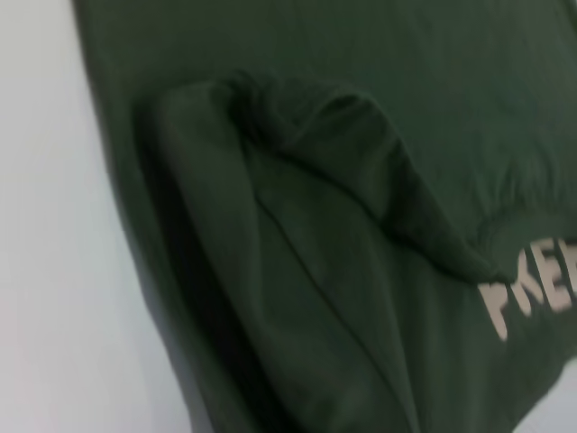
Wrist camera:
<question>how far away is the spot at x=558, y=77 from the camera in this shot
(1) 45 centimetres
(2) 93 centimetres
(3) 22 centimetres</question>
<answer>1</answer>
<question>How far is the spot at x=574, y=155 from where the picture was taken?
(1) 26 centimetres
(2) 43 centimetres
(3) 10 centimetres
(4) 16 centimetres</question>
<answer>2</answer>
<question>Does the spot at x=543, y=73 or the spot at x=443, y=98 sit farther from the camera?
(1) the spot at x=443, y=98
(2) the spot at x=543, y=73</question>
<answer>2</answer>
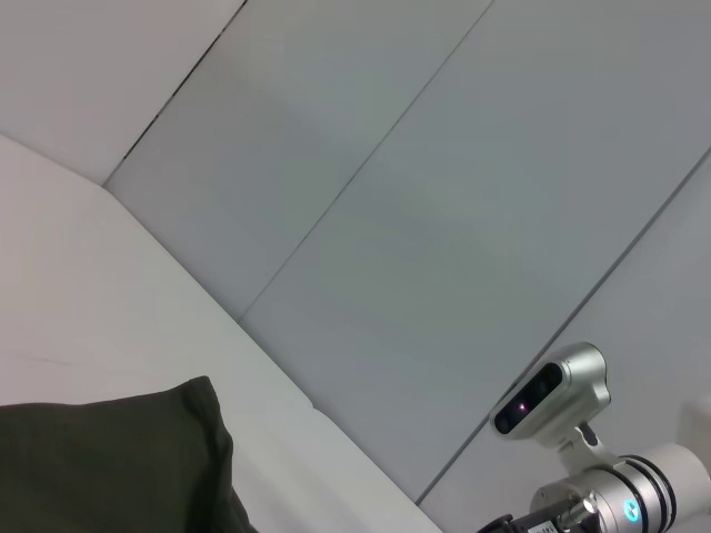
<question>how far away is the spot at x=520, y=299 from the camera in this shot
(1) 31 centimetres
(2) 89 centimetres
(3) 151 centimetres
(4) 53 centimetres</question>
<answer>2</answer>
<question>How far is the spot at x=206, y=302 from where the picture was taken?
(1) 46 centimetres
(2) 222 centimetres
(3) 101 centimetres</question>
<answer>3</answer>
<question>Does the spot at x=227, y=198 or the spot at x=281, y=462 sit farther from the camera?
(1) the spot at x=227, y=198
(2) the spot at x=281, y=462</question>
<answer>1</answer>
